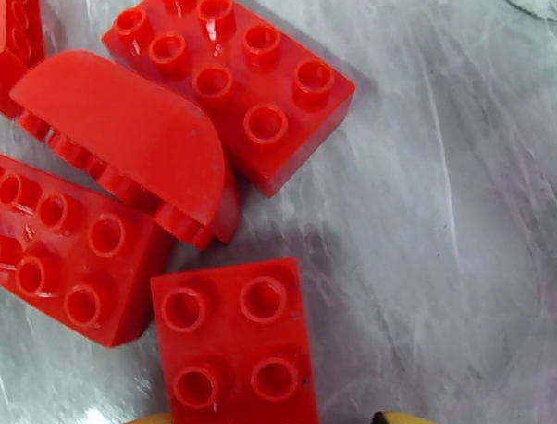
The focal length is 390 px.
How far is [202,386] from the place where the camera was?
0.073 m

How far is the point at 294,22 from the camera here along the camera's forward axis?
11.3cm

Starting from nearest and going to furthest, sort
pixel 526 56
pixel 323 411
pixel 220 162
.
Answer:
pixel 220 162
pixel 323 411
pixel 526 56

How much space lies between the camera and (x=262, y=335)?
75mm

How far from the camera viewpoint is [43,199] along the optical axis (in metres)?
0.077

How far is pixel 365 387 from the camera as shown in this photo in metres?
0.092

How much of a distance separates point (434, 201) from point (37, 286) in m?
0.104

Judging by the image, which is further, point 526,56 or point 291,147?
point 526,56

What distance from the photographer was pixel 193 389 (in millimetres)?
73

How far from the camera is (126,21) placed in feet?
0.292

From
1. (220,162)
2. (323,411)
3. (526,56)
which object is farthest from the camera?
(526,56)

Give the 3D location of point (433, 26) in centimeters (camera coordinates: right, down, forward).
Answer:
(5.2, -6.4, 11.3)

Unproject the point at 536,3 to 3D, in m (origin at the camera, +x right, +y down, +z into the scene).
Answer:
(0.098, -0.082, 0.105)

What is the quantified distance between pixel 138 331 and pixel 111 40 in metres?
0.077

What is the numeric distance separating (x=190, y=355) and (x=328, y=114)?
0.060 m

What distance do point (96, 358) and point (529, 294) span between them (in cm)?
12.7

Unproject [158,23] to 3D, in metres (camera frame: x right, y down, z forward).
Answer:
(-0.031, -0.050, 0.090)

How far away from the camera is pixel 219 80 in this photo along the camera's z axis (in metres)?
0.085

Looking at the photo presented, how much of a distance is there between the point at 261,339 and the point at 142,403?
0.148 ft

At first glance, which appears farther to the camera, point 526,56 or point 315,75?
point 526,56

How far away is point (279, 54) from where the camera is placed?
0.287 ft

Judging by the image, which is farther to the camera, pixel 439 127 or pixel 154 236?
pixel 439 127

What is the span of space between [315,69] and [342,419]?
87 millimetres
